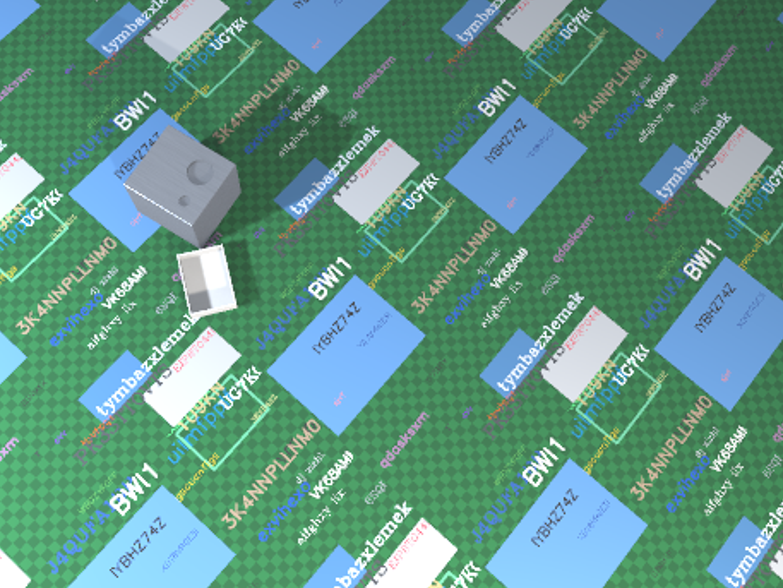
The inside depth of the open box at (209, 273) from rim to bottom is 0.014 m.
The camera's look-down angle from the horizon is 74°.
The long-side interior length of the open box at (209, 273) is 0.064 m.
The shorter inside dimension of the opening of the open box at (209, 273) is 0.045 m.
